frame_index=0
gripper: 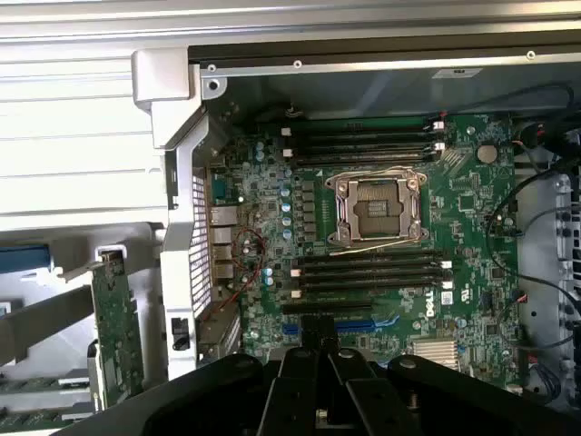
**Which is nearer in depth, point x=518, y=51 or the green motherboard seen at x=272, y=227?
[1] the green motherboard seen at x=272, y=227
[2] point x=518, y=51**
2

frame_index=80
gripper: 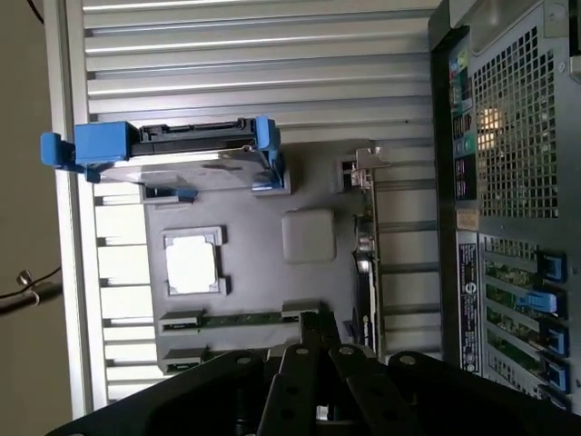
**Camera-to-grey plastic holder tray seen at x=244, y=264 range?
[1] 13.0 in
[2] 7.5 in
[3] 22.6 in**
1

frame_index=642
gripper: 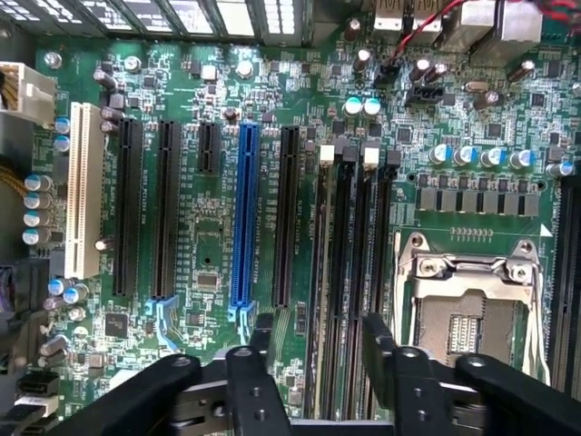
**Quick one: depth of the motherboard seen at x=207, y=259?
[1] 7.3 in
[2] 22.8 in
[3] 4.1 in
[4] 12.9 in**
1

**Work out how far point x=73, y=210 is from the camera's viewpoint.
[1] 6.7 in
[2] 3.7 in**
1

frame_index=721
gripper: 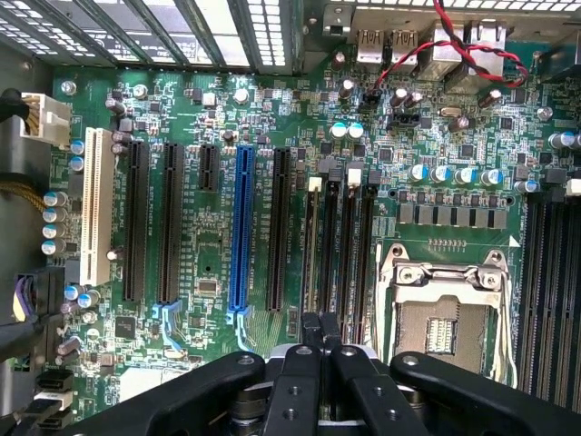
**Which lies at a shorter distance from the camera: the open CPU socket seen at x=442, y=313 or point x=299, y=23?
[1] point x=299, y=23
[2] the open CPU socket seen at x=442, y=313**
1

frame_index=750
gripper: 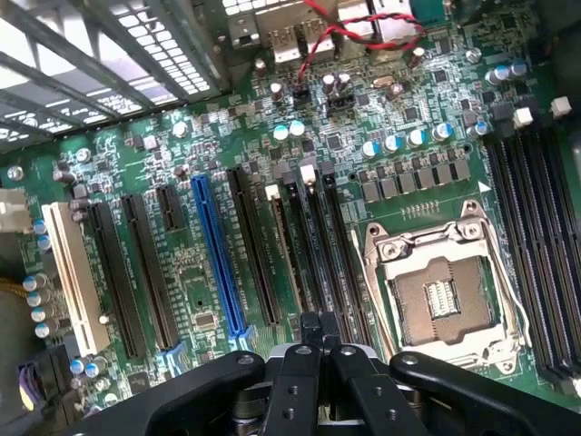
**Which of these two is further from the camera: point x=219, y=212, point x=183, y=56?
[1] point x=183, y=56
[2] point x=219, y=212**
2

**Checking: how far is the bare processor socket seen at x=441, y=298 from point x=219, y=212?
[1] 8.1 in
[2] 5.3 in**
2

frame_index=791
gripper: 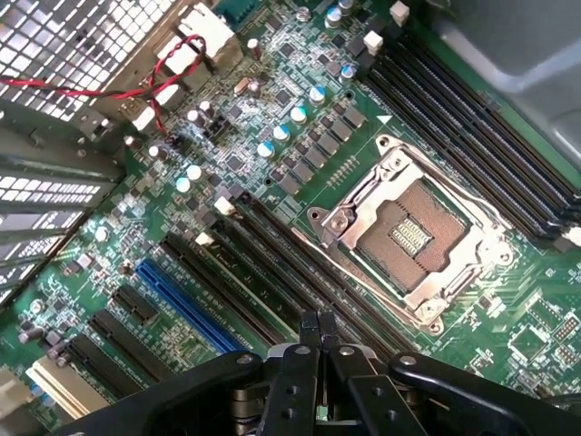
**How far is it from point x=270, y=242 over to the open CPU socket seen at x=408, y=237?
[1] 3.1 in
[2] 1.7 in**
1

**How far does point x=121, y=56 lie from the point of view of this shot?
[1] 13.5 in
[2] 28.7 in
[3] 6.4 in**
3

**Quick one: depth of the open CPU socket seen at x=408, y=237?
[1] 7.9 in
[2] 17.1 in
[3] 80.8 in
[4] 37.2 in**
1

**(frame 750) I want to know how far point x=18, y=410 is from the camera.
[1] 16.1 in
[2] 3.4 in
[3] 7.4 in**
3

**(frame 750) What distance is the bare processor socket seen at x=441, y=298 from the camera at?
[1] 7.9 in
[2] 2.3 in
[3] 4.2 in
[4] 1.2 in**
1

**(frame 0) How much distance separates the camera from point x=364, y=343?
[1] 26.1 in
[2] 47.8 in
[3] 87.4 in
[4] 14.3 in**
4

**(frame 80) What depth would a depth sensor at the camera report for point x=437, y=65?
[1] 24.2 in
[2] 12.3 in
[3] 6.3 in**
2

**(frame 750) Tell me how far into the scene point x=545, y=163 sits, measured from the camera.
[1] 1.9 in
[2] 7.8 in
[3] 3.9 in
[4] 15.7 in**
2

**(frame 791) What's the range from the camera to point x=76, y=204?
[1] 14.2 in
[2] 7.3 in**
2

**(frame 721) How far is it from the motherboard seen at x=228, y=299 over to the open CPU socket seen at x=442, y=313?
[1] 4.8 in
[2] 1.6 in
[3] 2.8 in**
1

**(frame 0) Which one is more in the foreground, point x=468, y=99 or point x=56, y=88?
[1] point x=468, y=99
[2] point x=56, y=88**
1

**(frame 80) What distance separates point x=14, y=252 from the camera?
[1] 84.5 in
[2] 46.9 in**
2

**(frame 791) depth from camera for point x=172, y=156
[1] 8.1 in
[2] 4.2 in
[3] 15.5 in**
1

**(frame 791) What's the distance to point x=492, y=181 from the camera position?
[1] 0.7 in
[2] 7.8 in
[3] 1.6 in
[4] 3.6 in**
2

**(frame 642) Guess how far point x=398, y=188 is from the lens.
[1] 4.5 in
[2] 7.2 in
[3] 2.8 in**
2

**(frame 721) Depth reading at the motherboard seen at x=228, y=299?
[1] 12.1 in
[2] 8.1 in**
2

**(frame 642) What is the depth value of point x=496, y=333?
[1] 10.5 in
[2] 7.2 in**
2

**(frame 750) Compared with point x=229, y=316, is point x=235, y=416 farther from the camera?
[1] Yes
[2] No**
2

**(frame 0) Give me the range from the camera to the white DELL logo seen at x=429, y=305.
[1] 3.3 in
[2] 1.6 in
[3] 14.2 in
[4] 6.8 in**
3

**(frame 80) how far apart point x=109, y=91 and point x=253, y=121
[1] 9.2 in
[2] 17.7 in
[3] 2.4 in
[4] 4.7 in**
1

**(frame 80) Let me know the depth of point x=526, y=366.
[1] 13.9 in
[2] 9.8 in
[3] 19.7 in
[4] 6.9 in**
2

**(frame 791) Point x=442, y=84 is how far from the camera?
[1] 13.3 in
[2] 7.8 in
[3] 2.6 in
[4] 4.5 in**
2

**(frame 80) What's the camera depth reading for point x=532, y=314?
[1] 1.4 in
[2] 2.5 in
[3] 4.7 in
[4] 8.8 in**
4

